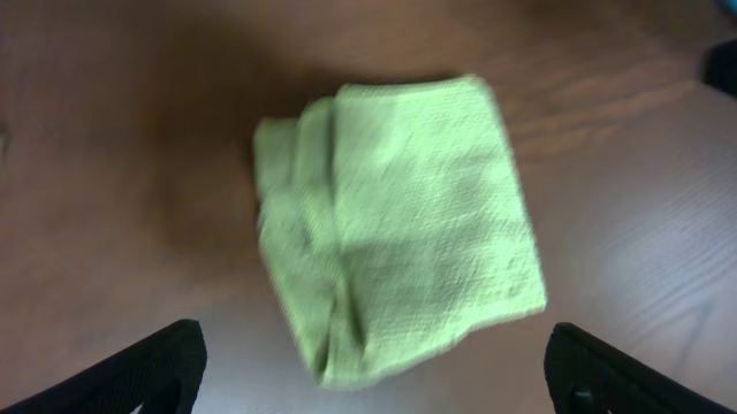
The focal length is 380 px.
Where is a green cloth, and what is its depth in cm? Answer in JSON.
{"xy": [397, 239], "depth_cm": 21.9}
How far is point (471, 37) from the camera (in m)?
0.284
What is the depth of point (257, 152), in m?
0.216
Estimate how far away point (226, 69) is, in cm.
22.1
